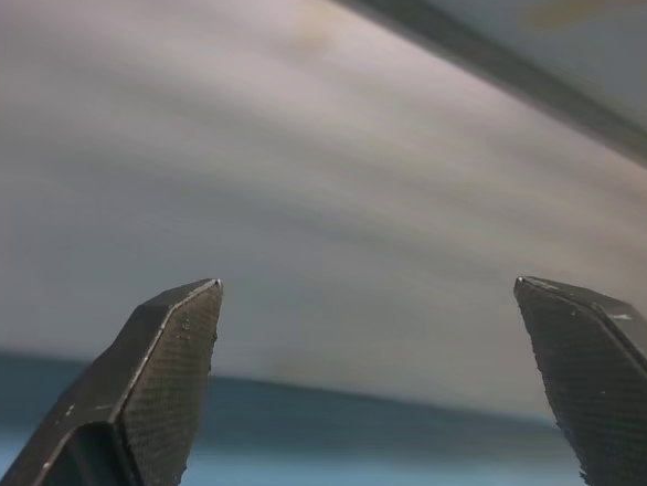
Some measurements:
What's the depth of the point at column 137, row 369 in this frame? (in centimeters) 6.4 cm
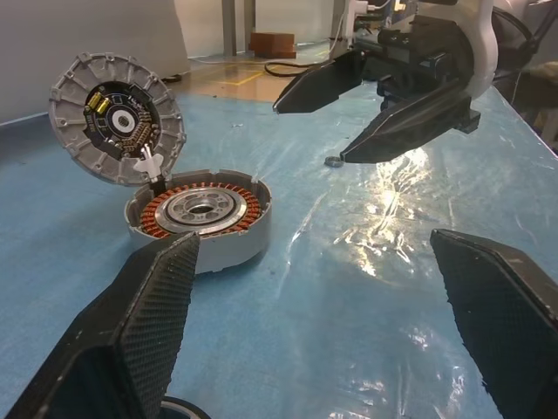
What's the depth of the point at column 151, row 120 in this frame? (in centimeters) 25.2 cm
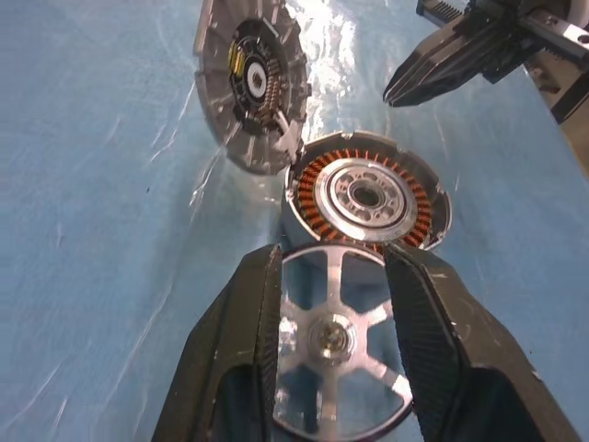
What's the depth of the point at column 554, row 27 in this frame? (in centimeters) 17.8 cm
